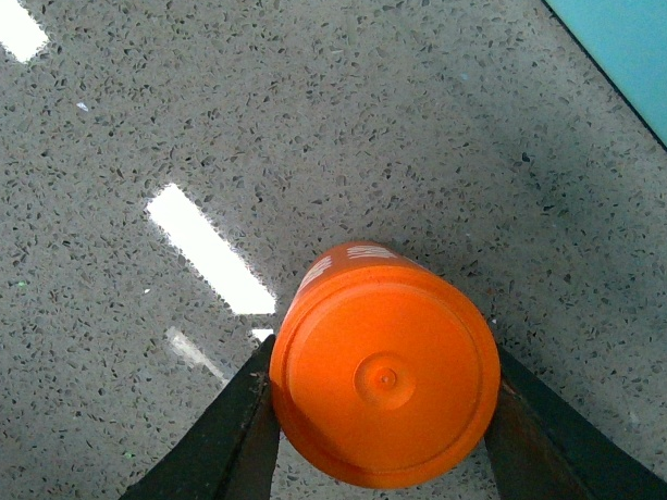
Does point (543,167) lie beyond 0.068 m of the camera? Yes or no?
Yes.
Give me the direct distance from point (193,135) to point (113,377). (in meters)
About 0.099 m.
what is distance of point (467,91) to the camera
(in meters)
About 0.159 m.
